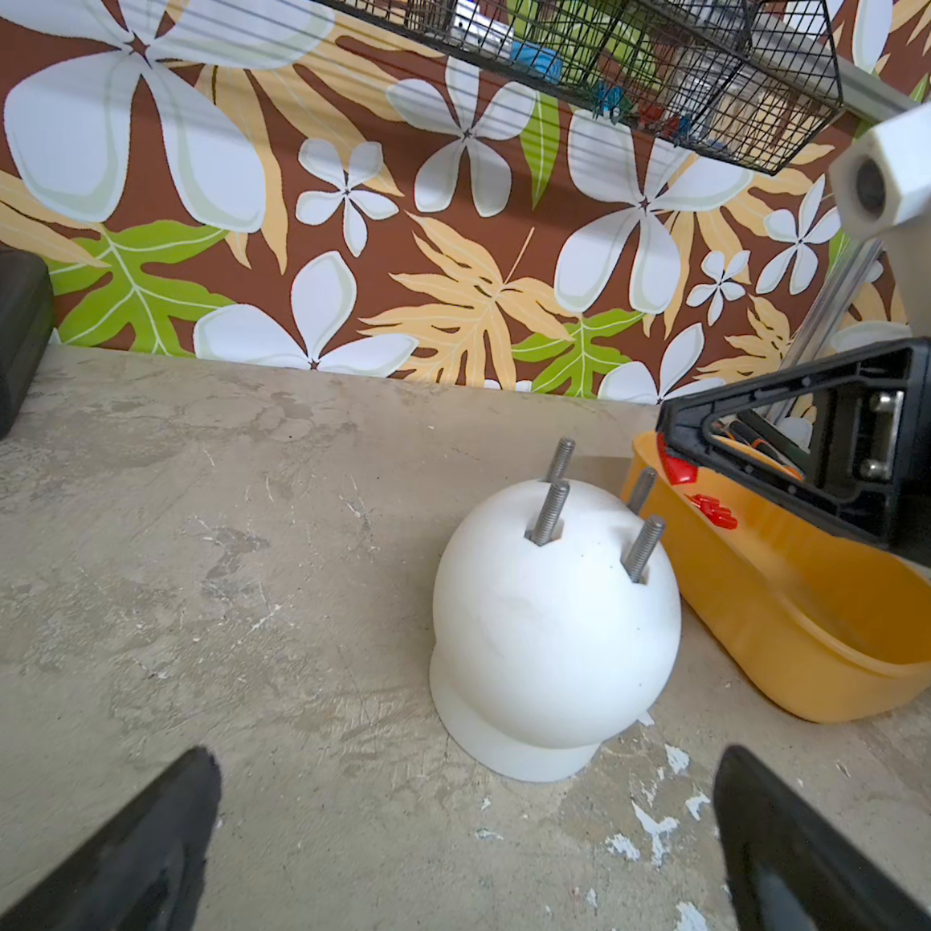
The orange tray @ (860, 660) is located 30 cm from the end effector's fingertips.
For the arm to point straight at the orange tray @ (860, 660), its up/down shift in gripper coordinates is 13 cm down.
